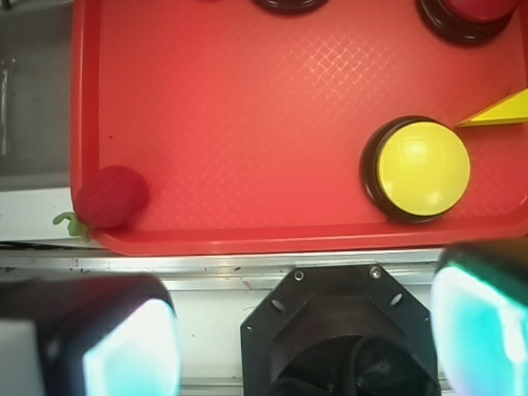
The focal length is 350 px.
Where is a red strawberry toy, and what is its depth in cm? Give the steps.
Location: (111, 196)
Edge pixels: (69, 231), (138, 175)
Apparent size = sqrt((138 - 69)**2 + (231 - 175)**2) = 89 px
Actual size ~ 6.6 cm
Depth = focal length * actual size / apparent size = 350 * 6.6 / 89 = 26.0 cm
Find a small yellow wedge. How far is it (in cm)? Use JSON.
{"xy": [505, 108], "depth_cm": 26.5}
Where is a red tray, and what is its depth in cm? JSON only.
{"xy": [232, 127], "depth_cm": 29.2}
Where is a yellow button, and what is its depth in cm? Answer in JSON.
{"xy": [421, 168], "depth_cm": 26.0}
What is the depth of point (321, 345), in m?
0.201
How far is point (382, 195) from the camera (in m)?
0.268
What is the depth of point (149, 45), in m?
0.294
